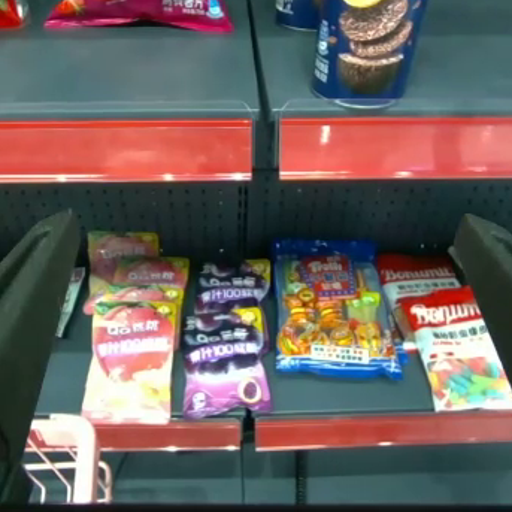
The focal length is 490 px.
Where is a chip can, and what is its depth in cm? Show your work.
Location: (375, 3)
Opposite edges: (318, 30), (417, 44)
Size in pixels = √((417 − 318)² + (44 − 30)²) = 100 px
Actual size ≈ 6.3 cm
Distance = focal length × actual size / size in pixels = 490 × 6.3 / 100 = 30.9 cm
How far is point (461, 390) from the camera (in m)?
0.612
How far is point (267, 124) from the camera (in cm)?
32.4
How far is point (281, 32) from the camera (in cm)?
43.4
